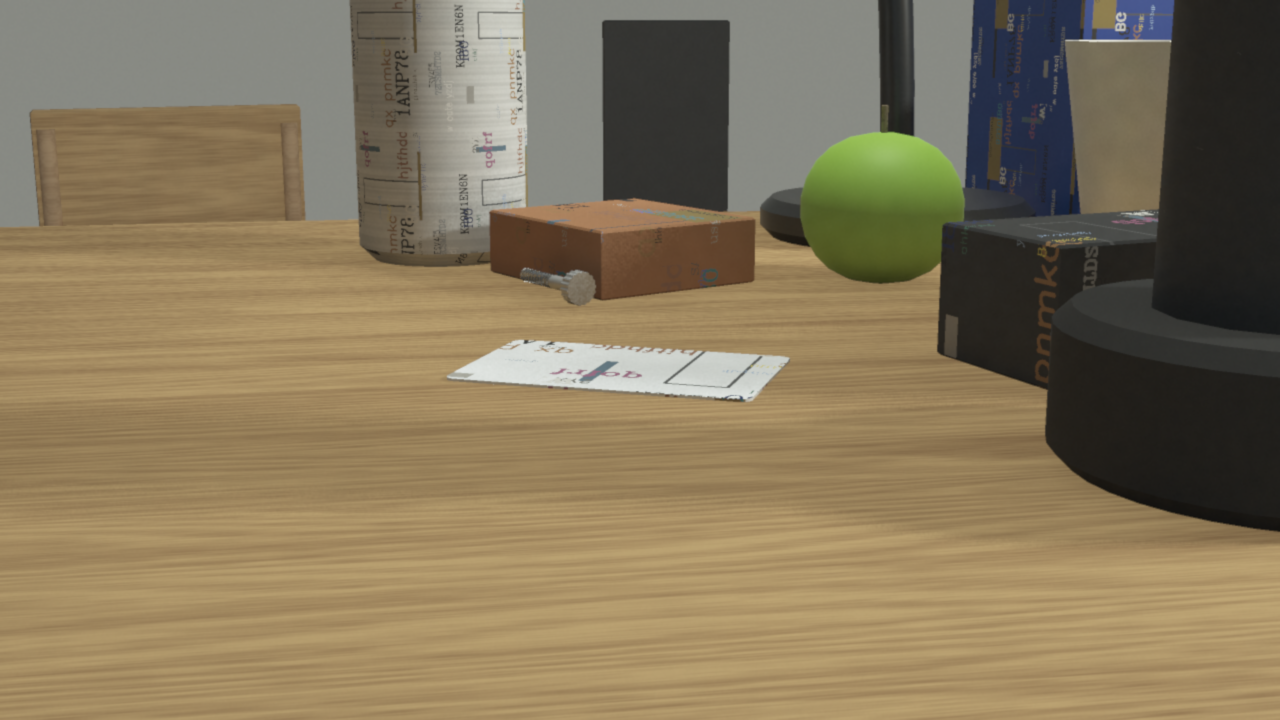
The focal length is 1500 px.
distance from camera to the spot at pixel (1026, 213)?
[A] 450 mm
[B] 663 mm
B
How far away does the bolt near (570, 286) sit from the point where this was shot?
[A] 262 mm
[B] 518 mm
[C] 133 mm
[D] 67 mm
B
Need depth of the card near (625, 370) from the camera.
[A] 761 mm
[B] 420 mm
[C] 231 mm
B
How far does the camera sit from the box near (626, 245)?
[A] 255 mm
[B] 532 mm
B
From the camera's point of view, how much farther is the spot at pixel (1264, 139) than the spot at pixel (918, 694)?
[A] 155 mm
[B] 74 mm
[C] 680 mm
[D] 325 mm
B
Is the spot at pixel (1244, 627) nearer the camera than the spot at pixel (896, 245) is?
[A] No
[B] Yes
B
Please tell me the depth of the spot at pixel (395, 490) as seen from the camera.
[A] 152 mm
[B] 36 mm
[C] 314 mm
[D] 74 mm
C
